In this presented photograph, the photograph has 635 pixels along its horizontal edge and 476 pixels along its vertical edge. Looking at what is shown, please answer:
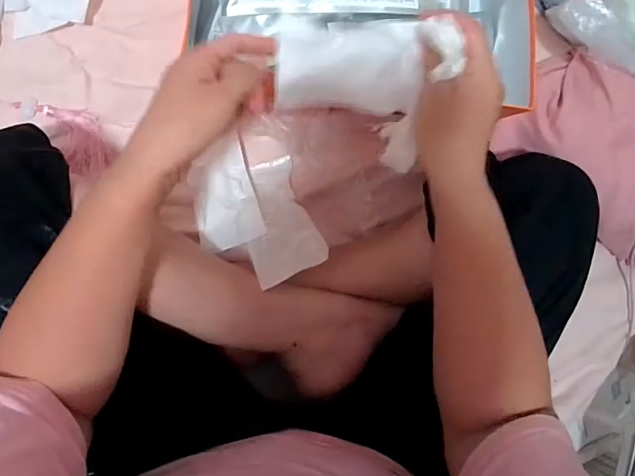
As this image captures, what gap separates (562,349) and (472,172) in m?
0.36

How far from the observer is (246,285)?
42.4cm

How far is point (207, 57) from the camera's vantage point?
0.941ft

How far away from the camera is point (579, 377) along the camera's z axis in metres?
0.54

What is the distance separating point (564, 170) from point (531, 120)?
0.09 metres

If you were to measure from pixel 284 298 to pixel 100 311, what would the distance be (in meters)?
0.18

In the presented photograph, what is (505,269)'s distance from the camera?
0.31m

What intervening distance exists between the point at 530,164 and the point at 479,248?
0.544 feet

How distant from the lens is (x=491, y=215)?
0.31 m

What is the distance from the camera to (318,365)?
43.0 centimetres

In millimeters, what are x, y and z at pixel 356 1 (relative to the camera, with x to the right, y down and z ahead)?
(42, -217, 413)

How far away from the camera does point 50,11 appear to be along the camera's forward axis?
41.7 centimetres

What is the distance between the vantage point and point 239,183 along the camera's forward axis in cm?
46.2

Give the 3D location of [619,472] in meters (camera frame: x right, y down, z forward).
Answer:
(0.421, 0.338, 0.518)

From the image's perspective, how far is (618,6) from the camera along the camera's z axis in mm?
449

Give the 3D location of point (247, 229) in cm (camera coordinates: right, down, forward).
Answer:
(-6.6, -0.8, 46.0)
